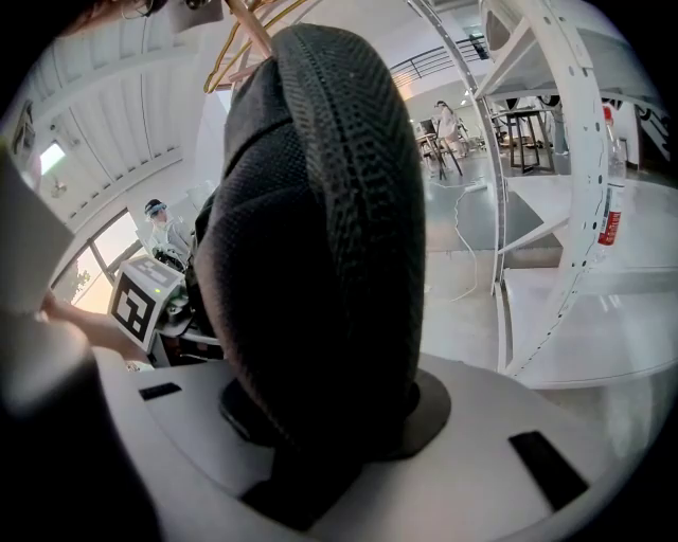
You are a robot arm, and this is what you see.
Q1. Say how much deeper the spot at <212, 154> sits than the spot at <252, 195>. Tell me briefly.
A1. I'd say 2201 mm.

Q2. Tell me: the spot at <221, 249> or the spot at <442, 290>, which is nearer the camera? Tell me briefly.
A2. The spot at <221, 249>, it seems.

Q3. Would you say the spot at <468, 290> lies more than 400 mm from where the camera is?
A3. yes

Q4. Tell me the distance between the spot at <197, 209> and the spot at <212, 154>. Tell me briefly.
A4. Around 1313 mm.

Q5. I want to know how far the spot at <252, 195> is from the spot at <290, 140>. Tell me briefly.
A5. Close to 31 mm.

